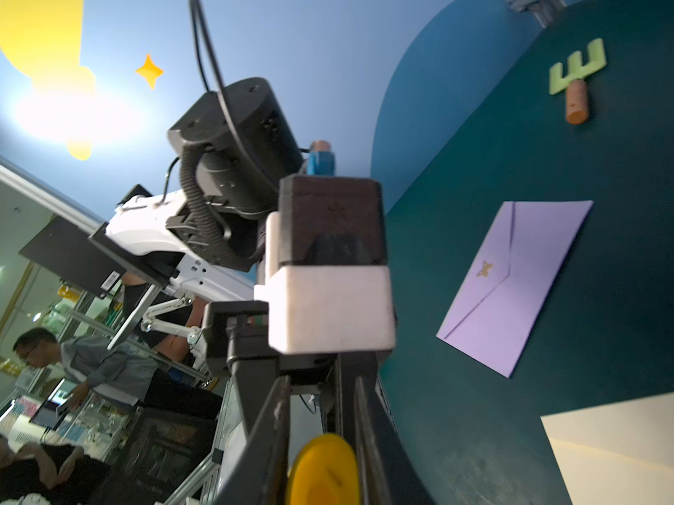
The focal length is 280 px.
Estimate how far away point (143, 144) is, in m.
0.636
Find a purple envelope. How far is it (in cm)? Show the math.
Location: (486, 327)
Opposite edges: (472, 357), (548, 202)
Span in the image = sqrt((548 - 472)**2 + (357 - 202)**2) = 173 px
True span ~ 22.1 cm
Distance from the camera = focal length * true span / span in the image = 280 * 22.1 / 173 = 35.8 cm
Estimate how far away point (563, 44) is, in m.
0.532
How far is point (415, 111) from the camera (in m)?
0.656
